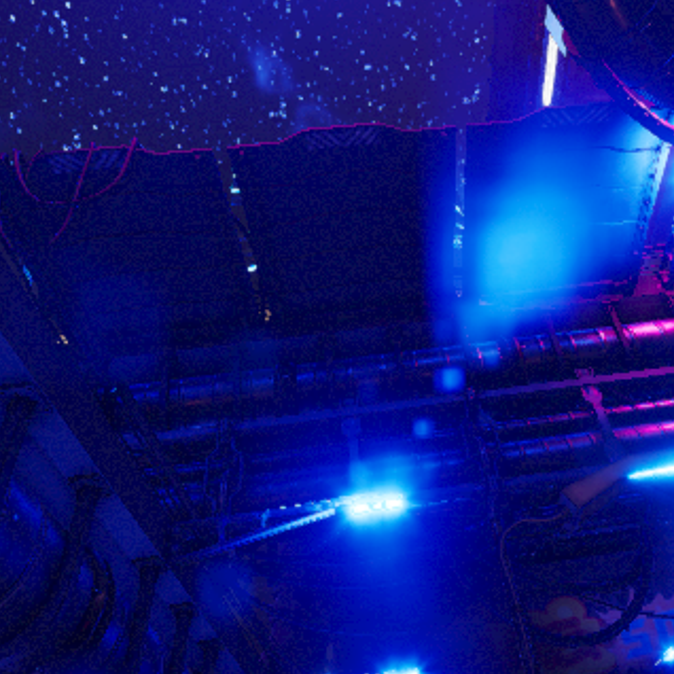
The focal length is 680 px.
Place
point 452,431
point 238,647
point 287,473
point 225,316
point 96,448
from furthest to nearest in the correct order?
point 225,316 → point 452,431 → point 287,473 → point 238,647 → point 96,448

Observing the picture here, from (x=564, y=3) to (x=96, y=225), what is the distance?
922cm

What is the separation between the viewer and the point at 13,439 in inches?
250

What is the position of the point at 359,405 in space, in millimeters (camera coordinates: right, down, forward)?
(539, 1490, 14163)

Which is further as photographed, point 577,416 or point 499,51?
point 499,51

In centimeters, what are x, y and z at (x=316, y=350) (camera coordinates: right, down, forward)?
(-36, 39, 1580)

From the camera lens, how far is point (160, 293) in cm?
1503

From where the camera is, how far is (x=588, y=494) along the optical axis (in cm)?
497

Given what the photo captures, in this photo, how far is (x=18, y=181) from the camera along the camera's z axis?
1206cm

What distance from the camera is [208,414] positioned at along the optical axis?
14.8 metres

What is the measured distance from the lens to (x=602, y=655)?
22.1 m

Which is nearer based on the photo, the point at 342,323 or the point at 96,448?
the point at 96,448

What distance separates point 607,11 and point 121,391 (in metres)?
8.25

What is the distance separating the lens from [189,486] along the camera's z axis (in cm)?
1360

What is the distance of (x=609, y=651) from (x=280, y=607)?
13.2 meters

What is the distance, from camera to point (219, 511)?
42.1 feet

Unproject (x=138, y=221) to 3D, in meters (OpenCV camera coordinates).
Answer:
(-3.61, -2.09, 13.83)

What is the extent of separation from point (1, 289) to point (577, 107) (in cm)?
1015

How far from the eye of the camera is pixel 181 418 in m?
14.8

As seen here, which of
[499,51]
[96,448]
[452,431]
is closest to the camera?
[96,448]

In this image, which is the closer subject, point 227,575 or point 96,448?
point 96,448

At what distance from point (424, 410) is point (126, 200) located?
6.87 m

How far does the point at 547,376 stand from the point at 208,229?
7.65 meters
